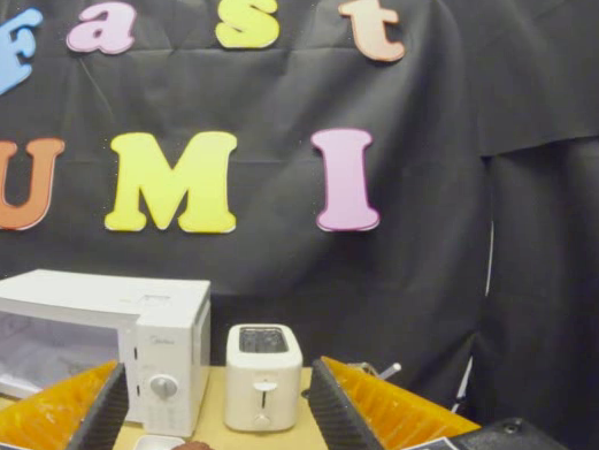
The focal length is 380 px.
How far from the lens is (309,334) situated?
3.221ft

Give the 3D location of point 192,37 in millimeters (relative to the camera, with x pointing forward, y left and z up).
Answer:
(964, 291, 655)

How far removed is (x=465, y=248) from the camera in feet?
3.283

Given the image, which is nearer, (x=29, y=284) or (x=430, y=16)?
(x=29, y=284)

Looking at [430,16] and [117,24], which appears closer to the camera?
[117,24]

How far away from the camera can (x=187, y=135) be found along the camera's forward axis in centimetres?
95.9

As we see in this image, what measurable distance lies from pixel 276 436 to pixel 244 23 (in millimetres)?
1212

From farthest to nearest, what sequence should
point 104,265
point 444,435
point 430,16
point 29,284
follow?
point 430,16, point 104,265, point 29,284, point 444,435

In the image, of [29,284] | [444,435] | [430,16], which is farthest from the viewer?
[430,16]

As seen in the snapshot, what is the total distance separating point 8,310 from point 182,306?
1.040 feet

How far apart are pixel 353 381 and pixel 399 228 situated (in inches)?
36.28

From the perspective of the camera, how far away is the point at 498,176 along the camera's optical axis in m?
0.950

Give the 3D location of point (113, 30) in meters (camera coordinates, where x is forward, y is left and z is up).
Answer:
(0.900, 0.538, 0.703)

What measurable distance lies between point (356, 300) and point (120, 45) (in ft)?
3.629

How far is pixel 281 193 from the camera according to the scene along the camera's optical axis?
3.212 feet

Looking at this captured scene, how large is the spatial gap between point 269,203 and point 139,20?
30.98 inches

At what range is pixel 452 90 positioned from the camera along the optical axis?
1.040 meters

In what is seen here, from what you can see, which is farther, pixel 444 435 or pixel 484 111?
pixel 484 111

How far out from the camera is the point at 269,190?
3.208 feet

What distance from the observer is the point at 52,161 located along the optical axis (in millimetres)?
849

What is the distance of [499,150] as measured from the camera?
93.1cm

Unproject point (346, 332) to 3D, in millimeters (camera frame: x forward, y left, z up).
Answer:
(992, -143, -333)

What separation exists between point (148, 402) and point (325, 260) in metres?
0.620
